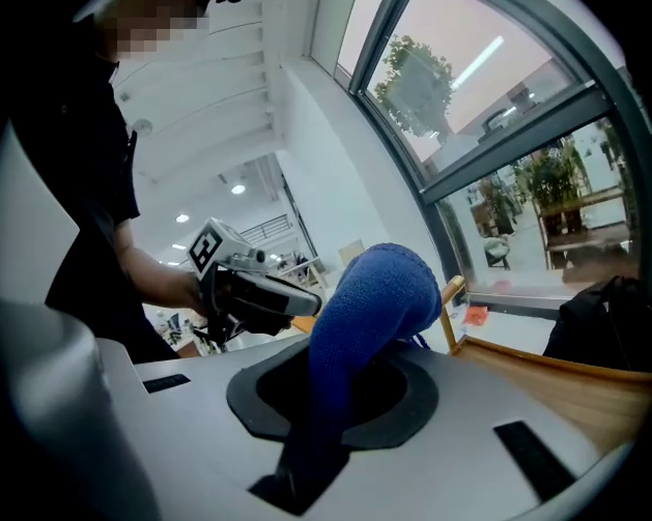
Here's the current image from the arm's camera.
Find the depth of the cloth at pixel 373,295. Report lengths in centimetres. 7 centimetres
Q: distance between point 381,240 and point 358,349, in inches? 30 inches
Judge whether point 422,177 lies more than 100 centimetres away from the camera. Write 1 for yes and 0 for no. 0
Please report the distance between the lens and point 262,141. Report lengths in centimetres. 167 centimetres
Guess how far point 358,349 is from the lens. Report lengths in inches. 3 inches
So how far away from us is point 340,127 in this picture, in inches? 28 inches
